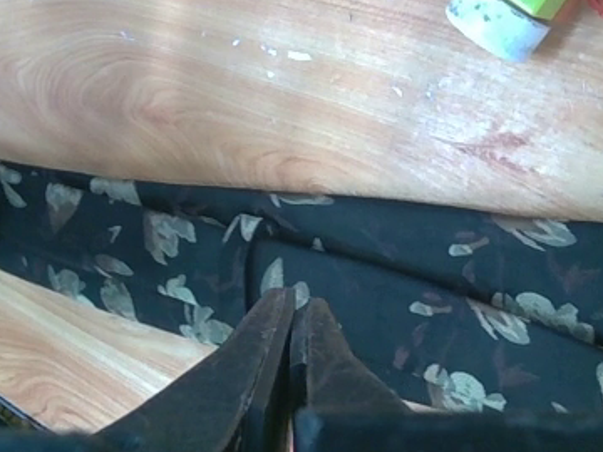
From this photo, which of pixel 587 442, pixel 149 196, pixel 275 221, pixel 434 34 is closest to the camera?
pixel 587 442

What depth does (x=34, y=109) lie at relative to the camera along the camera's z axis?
0.318 m

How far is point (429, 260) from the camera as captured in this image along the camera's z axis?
231mm

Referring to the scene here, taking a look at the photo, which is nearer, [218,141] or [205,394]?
[205,394]

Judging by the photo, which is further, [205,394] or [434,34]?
[434,34]

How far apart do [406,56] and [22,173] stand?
18.3cm

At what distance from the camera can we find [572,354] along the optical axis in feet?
0.684

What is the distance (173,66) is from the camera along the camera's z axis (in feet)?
0.899

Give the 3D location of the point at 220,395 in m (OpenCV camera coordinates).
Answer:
(-0.010, 0.022, 0.092)

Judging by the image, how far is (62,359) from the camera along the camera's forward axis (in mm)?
343

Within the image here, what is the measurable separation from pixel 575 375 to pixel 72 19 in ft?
0.768

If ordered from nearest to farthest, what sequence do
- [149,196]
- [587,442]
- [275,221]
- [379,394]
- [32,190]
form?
1. [587,442]
2. [379,394]
3. [275,221]
4. [149,196]
5. [32,190]

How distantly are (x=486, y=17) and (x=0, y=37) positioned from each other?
22.9 cm

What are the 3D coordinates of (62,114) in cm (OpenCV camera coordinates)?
(-10.2, -4.8, 31.0)

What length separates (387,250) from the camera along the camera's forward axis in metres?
0.239

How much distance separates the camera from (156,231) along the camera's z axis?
11.08 inches

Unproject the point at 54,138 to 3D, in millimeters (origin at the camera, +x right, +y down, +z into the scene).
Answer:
(-108, -38, 316)

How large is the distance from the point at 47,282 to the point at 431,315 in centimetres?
17.9

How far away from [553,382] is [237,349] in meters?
0.134

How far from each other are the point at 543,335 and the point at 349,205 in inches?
2.97

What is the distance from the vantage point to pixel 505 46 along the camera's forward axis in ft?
0.616

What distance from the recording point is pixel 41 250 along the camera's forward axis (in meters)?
0.317

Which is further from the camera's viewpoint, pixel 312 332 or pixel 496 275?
pixel 496 275
